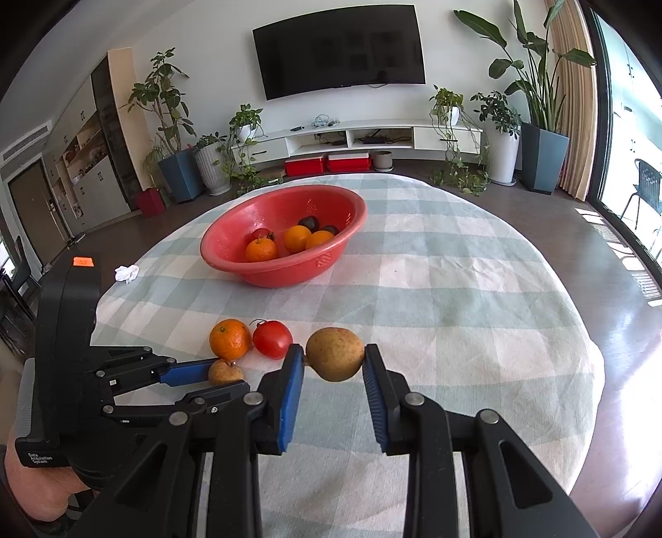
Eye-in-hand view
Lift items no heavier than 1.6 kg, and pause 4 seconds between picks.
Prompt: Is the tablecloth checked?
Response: Yes, the tablecloth has a checked pattern.

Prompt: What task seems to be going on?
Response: Grippers seem to be gathering fruit and vegetables from the table.

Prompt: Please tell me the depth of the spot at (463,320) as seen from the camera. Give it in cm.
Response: 19.9cm

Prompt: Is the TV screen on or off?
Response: Off, the screen is dark

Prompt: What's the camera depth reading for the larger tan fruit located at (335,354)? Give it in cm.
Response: 10.8cm

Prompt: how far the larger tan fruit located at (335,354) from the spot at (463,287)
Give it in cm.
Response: 17.8cm

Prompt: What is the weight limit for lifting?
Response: 1.6 kg

